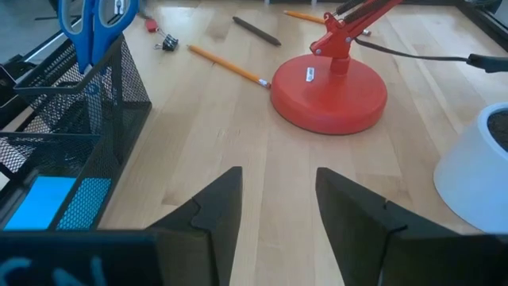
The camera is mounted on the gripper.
Prompt: Project the fingertip-to-orange pencil seen at [251, 76] vector onto the approach axis: how long is it in inches?
Response: Only counting the approach direction, the orange pencil seen at [251, 76] is forward of the fingertip plane by 11.5 inches.

Prompt: Estimate how far the orange pencil seen at [251, 76] sits to the left or right of the gripper tips. (in inches)
Response: The side-to-side move that centers the gripper on the orange pencil seen at [251, 76] is 0.7 inches to the left.

